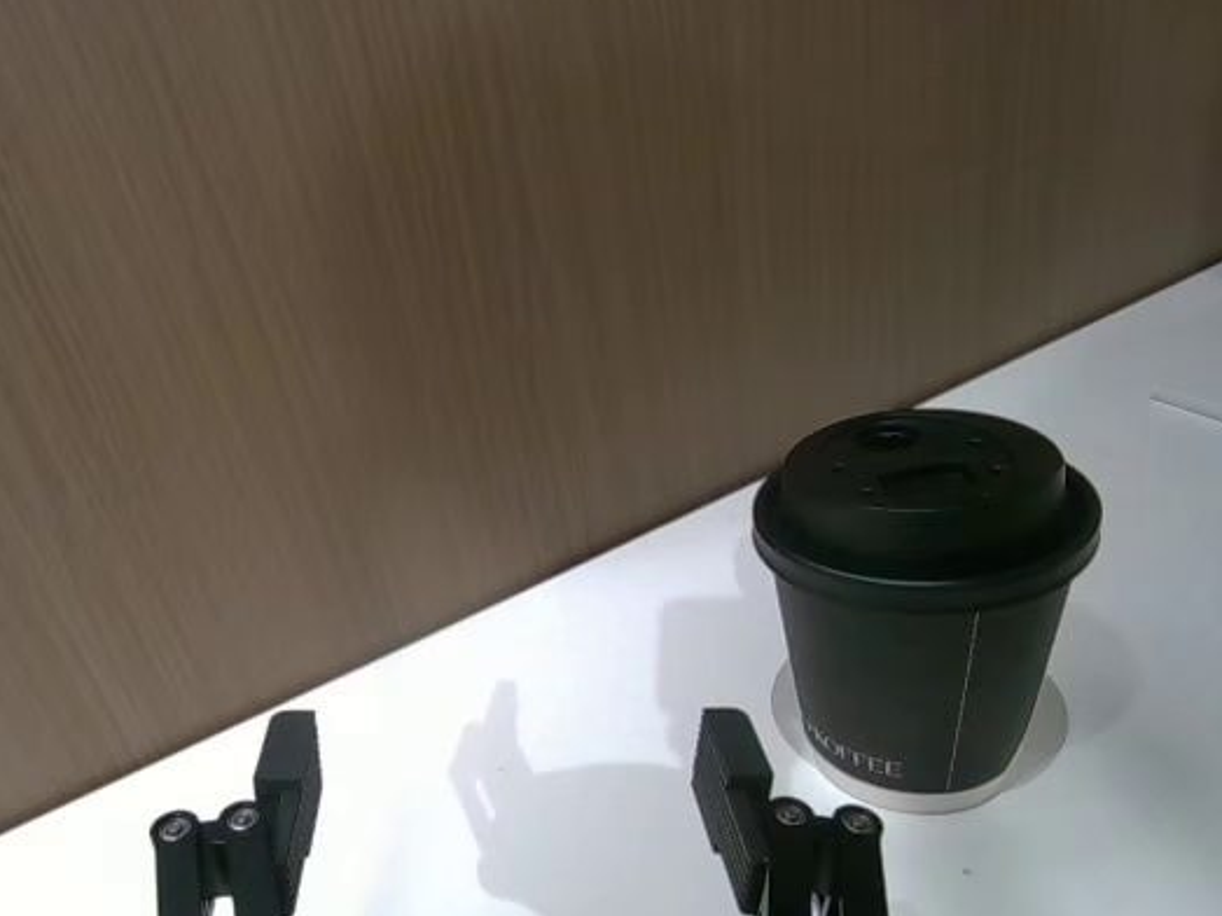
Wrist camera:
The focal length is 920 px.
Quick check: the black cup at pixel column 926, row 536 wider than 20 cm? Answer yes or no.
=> no
